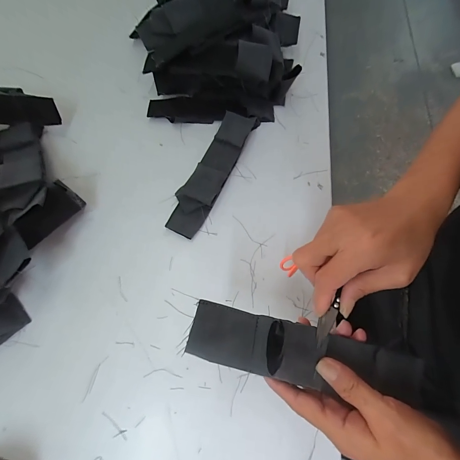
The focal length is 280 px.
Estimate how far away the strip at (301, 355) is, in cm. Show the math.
Endpoints: (191, 326), (422, 391)
Actual size ≈ 18.8 cm
Size in pixels = √((422 - 191)² + (391 - 326)²) = 240 px
Depth = focal length × actual size / size in pixels = 280 × 18.8 / 240 = 21.9 cm
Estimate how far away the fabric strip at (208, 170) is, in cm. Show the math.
Endpoints: (241, 115), (175, 232)
Actual size ≈ 19.1 cm
Size in pixels = √((241 - 175)² + (232 - 115)²) = 134 px
Depth = focal length × actual size / size in pixels = 280 × 19.1 / 134 = 39.9 cm
